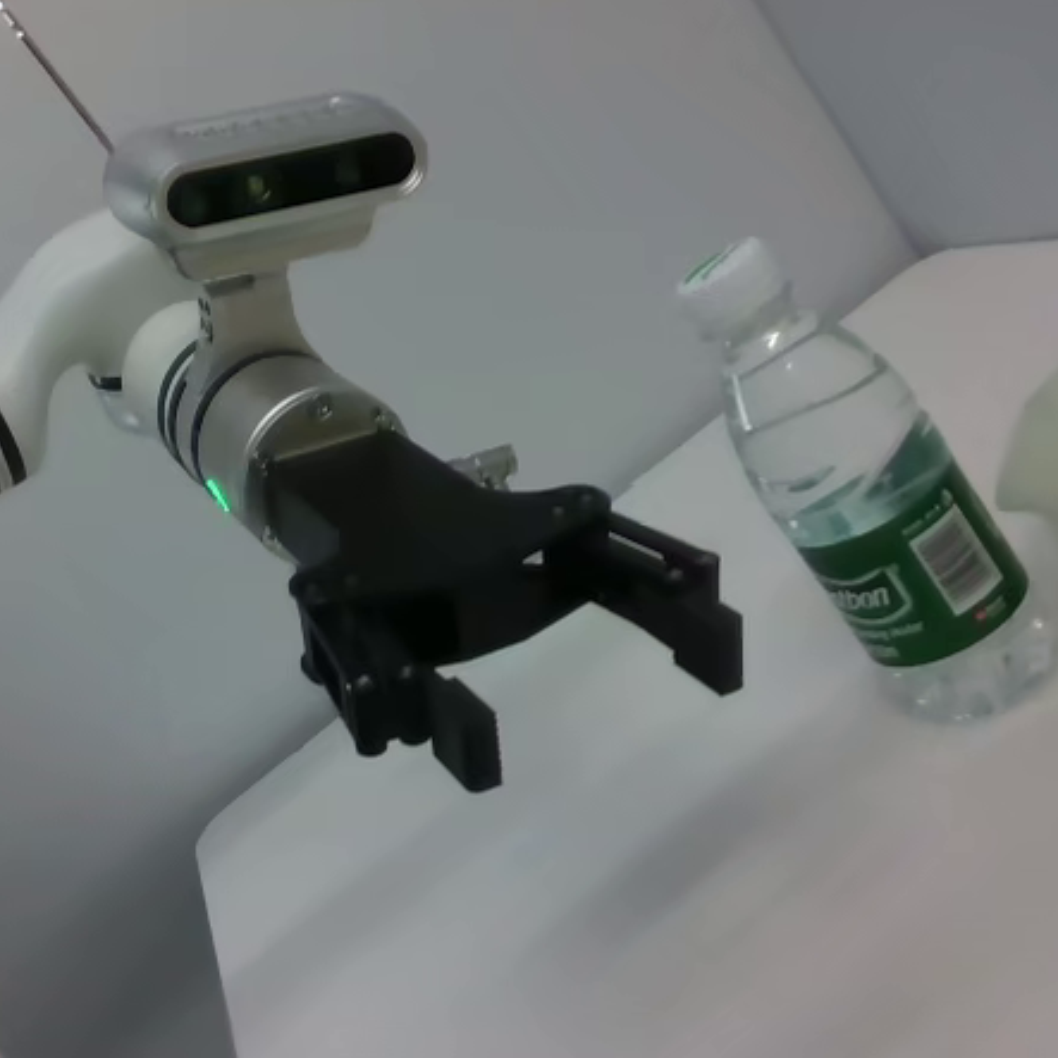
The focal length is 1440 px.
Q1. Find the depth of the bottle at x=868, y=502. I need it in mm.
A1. Roughly 469 millimetres from the viewpoint.

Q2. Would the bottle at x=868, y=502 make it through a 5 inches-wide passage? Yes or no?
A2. Yes.

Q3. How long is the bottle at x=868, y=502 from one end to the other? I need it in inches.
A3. I'd guess 7.0 inches.

